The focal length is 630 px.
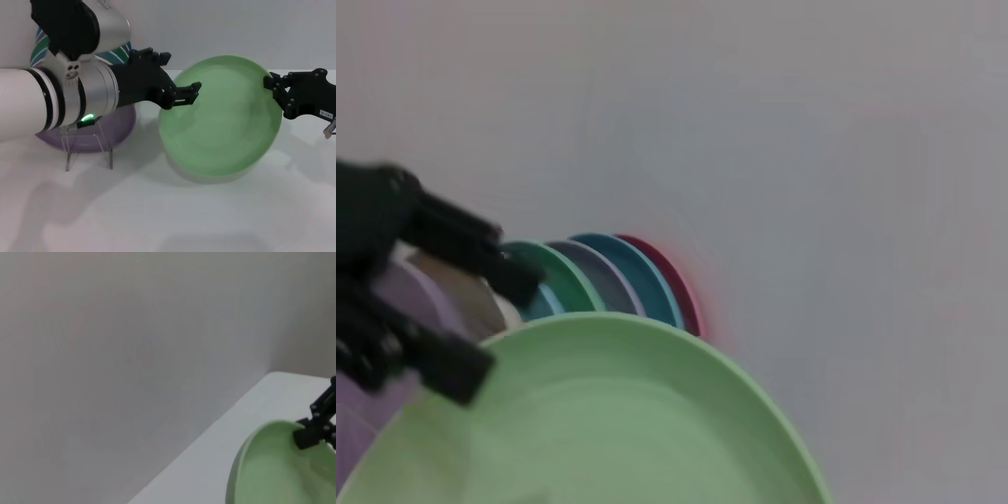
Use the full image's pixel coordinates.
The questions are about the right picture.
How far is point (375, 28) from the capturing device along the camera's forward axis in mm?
696

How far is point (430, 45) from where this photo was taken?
0.646 m

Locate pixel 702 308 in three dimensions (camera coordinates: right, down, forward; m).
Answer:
(0.018, 0.043, 0.496)

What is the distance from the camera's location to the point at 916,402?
40.6cm

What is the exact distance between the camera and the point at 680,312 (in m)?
0.473

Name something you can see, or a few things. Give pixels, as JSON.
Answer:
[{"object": "plate", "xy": [599, 420]}]

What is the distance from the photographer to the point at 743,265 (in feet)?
1.550

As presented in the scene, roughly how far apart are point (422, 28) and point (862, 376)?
21.29 inches

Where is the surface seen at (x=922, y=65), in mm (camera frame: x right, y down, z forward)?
(149, -115, 393)

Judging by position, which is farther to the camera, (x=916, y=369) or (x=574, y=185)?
(x=574, y=185)

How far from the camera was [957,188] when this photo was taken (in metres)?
0.385

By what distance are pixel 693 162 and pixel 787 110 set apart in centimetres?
8.5

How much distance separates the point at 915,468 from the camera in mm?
410

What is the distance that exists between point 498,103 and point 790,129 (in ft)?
0.986

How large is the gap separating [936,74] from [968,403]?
0.201m

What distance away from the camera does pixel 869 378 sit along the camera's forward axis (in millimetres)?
423
